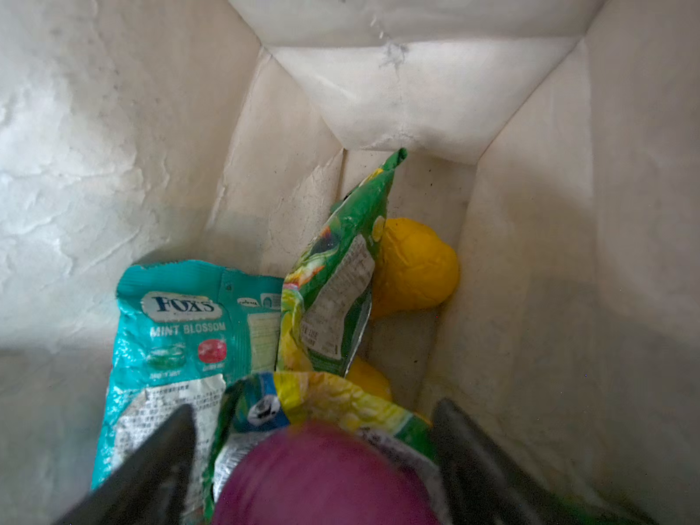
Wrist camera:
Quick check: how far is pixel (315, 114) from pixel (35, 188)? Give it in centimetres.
15.7 centimetres

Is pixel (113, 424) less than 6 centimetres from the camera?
no

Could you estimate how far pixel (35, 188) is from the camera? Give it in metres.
0.079 metres

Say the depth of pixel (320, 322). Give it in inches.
6.0 inches

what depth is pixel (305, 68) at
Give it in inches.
5.6 inches

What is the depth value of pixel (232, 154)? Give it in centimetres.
15.5 centimetres

